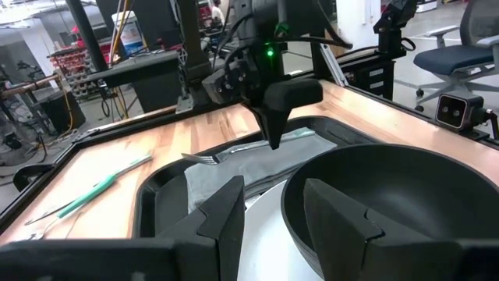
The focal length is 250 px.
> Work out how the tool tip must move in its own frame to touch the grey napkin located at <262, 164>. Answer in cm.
Shift 0.5 cm right, 10.8 cm down and 25.8 cm forward.
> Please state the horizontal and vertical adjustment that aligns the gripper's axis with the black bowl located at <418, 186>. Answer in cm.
To line the gripper up with the black bowl located at <418, 186> in its own frame, it should move 14.3 cm right and 6.2 cm down.
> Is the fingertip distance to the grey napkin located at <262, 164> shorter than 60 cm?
yep
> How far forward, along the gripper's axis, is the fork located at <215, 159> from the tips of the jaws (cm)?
The fork located at <215, 159>: 30.1 cm.
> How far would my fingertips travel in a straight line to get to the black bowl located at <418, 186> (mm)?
Estimated at 189 mm.
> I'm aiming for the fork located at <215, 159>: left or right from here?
Pretty sure it's left.
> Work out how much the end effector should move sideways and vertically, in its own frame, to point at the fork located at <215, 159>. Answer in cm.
The in-plane displacement from the gripper axis to the fork located at <215, 159> amounts to 7.3 cm left and 12.0 cm down.
